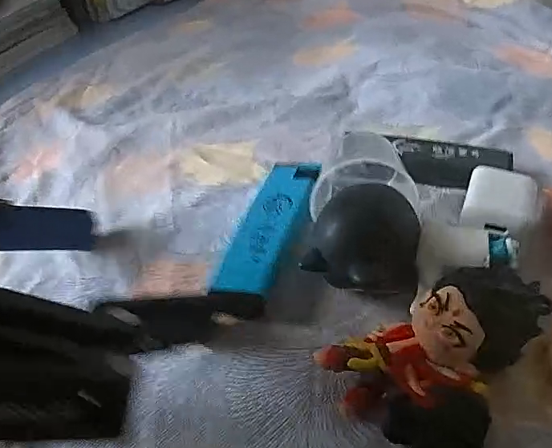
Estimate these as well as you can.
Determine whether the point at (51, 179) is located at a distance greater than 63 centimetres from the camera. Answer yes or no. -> No
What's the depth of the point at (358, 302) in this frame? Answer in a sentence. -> The camera sees the point at (358, 302) at a depth of 17.0 centimetres.
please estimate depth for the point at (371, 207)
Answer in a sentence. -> The point at (371, 207) sits 15.9 centimetres from the camera.
